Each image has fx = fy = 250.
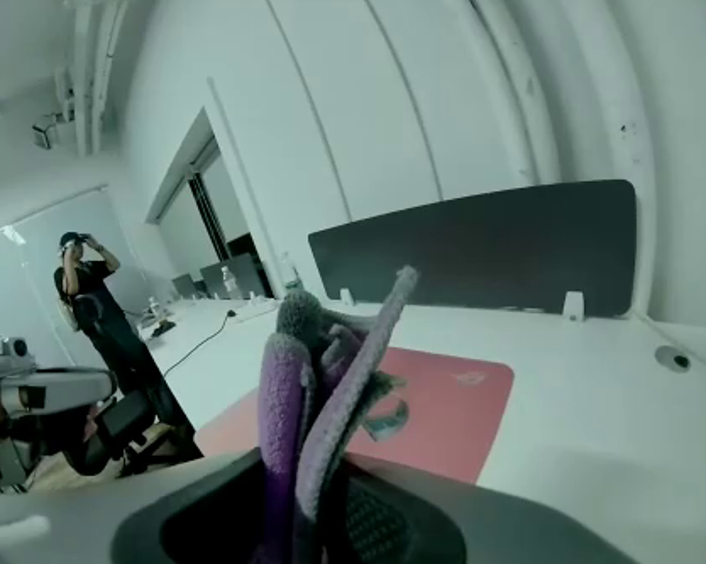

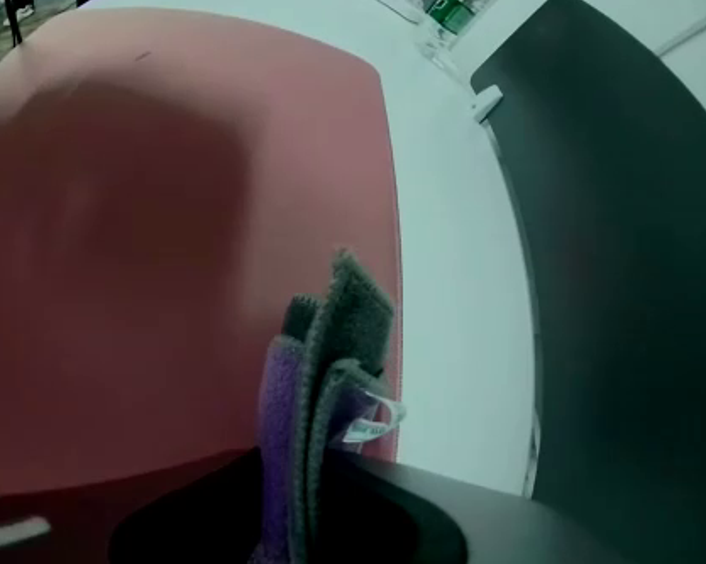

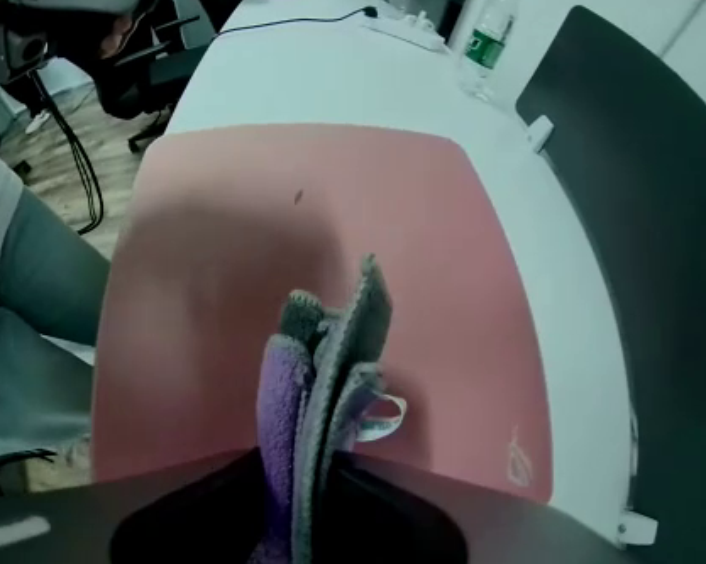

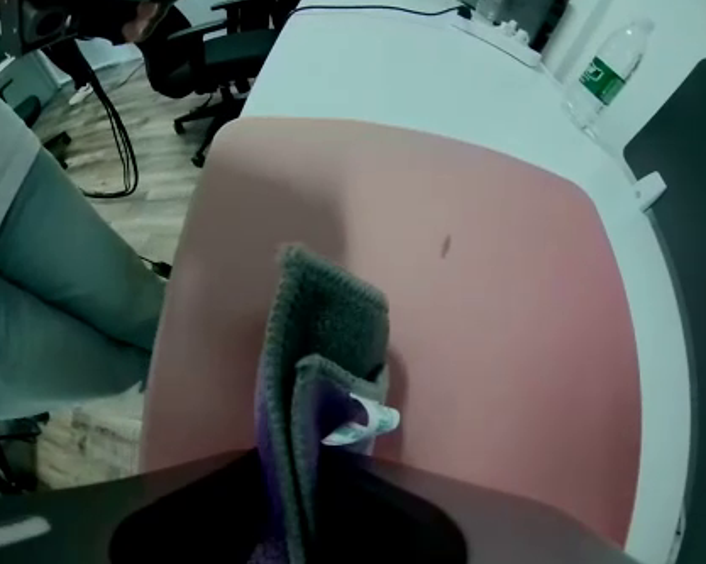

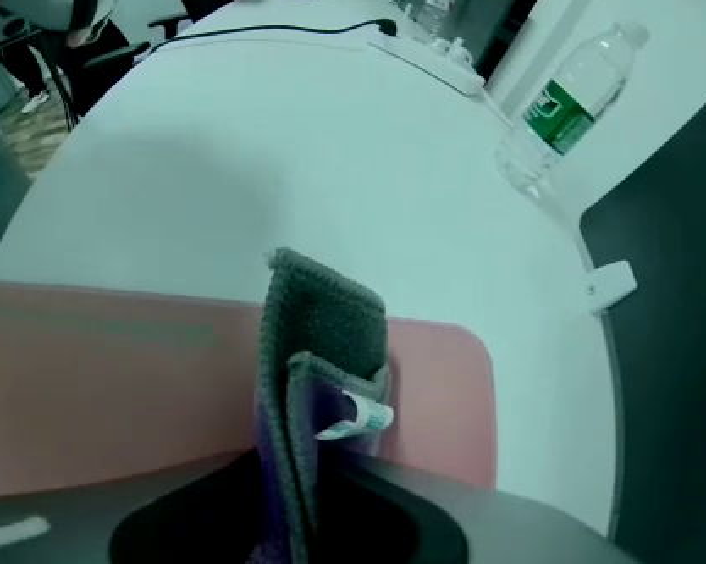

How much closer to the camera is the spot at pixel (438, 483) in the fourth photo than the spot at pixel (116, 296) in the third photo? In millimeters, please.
95 mm
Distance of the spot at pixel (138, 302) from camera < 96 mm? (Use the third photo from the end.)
no
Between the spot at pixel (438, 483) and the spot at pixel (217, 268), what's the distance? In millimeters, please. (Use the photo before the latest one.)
148 mm
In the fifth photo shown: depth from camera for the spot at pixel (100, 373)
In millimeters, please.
88 mm
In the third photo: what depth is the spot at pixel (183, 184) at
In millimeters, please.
219 mm
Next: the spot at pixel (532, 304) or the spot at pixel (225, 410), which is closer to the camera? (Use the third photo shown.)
the spot at pixel (225, 410)
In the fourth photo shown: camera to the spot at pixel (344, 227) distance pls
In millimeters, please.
166 mm
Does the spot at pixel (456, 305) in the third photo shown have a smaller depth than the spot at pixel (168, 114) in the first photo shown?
yes
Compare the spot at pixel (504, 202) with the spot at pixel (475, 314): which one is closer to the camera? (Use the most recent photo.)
the spot at pixel (475, 314)
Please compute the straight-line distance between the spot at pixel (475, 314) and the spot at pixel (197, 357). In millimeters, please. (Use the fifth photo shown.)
184 mm
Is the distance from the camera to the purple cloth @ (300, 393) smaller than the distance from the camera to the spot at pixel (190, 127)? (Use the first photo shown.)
yes
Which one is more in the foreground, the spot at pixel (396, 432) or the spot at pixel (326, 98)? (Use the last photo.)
the spot at pixel (396, 432)
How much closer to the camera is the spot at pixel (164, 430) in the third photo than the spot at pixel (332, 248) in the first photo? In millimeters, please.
672 mm
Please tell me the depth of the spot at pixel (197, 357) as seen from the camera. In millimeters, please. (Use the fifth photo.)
111 mm
